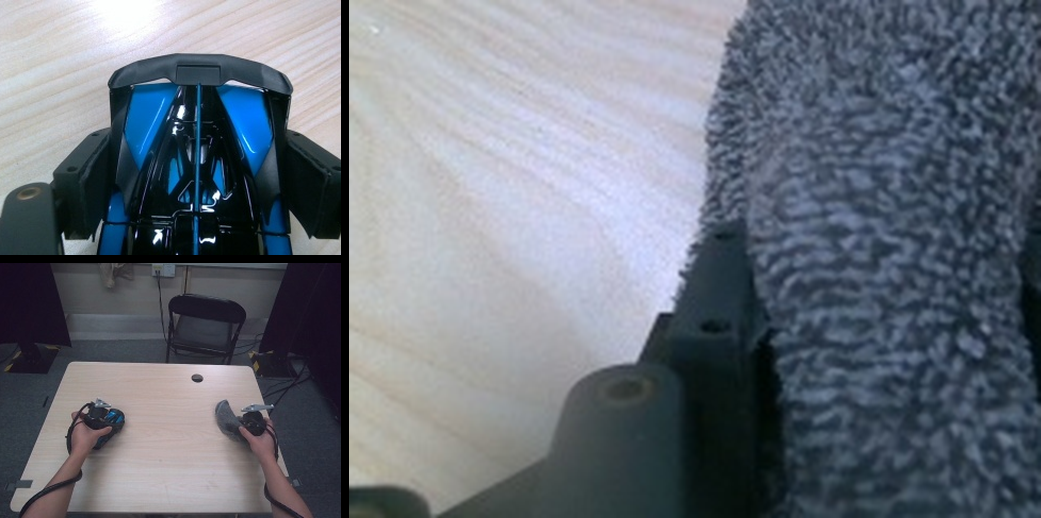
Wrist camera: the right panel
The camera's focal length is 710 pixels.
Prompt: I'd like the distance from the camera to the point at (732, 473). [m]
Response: 0.071 m

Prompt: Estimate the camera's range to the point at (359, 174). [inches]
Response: 6.4 in

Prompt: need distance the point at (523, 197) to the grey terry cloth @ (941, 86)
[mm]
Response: 98 mm

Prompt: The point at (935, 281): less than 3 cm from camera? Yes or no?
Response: no

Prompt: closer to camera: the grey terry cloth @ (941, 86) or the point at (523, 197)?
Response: the grey terry cloth @ (941, 86)

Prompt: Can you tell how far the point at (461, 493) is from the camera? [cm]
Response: 12.6 cm

